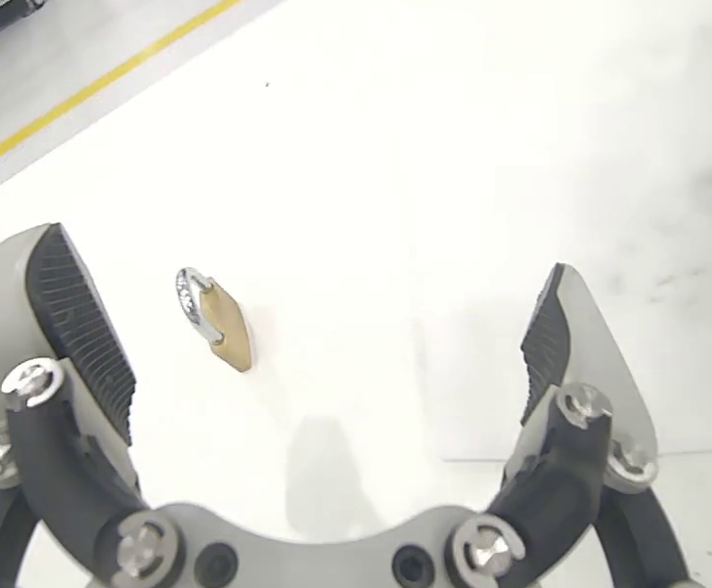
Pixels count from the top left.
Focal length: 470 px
1. Work out how far the small brass padlock at (223, 323) is from the camera's viewpoint. [m]
About 0.238 meters.
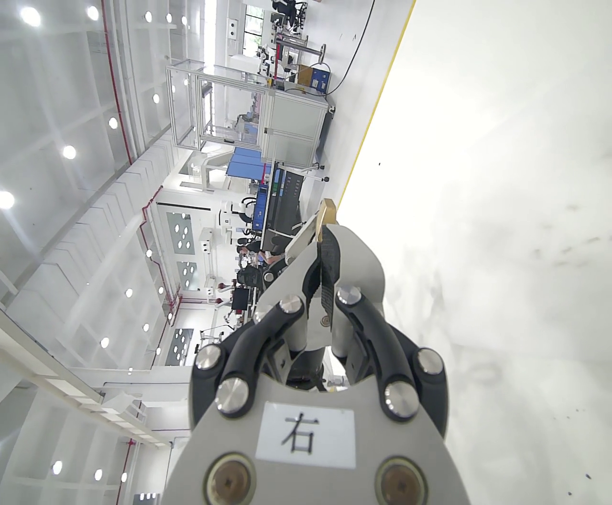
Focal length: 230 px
2. Work out how far the small brass key at (327, 213) is from the camera's viewpoint. [m]
About 0.175 meters.
